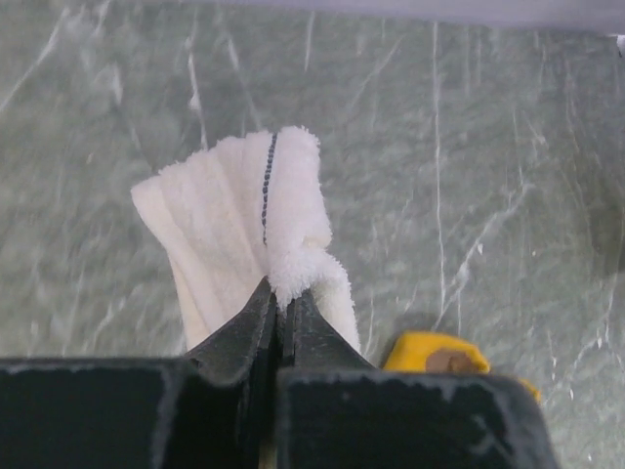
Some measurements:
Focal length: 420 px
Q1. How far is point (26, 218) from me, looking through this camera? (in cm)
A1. ~27.9 centimeters

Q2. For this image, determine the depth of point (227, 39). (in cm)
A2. ~36.0 centimeters

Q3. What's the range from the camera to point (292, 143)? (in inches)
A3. ~6.4 inches

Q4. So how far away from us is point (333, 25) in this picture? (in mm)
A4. ~407 millimeters

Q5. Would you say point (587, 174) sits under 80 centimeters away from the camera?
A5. yes

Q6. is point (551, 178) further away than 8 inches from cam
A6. yes

